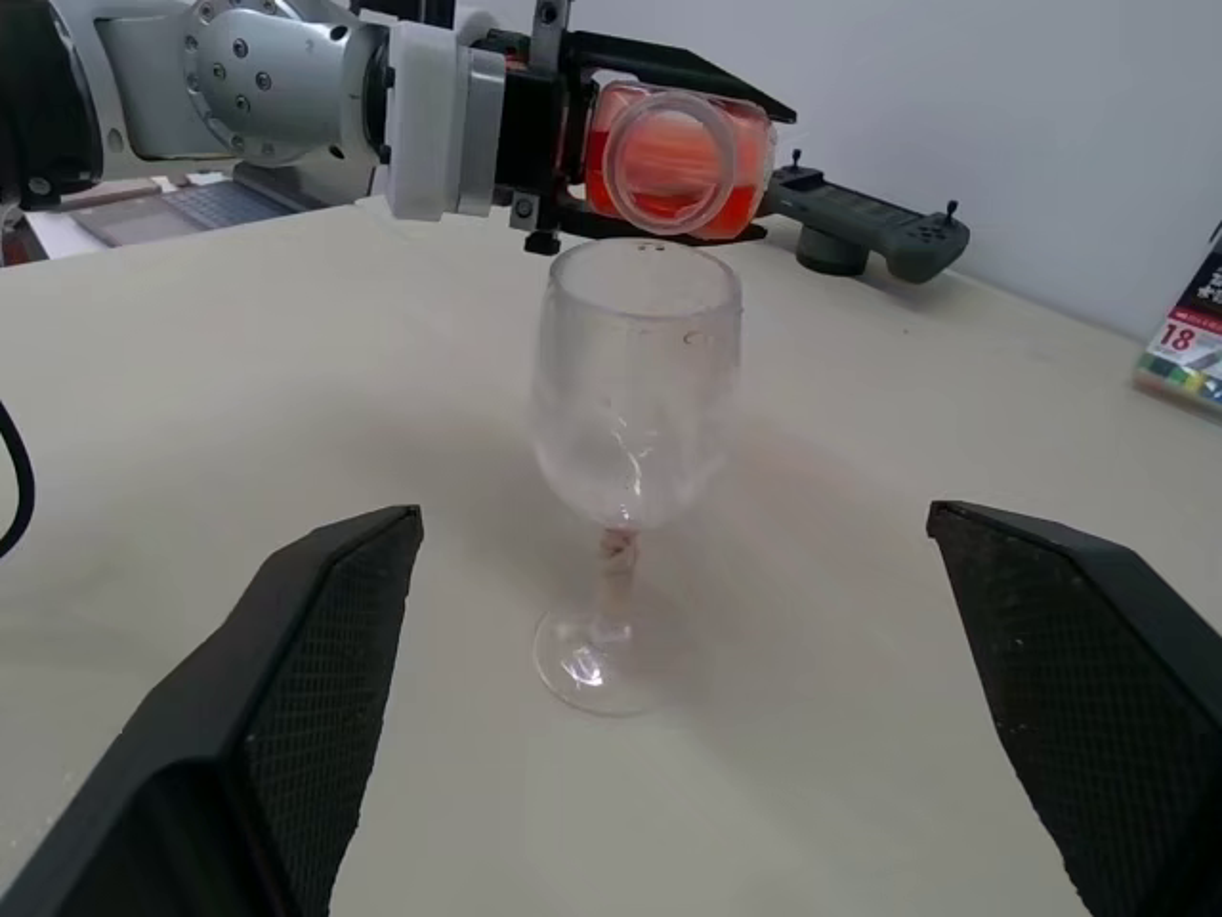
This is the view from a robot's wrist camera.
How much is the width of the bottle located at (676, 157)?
about 4.3 centimeters
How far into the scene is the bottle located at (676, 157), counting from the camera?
about 23.6 centimeters
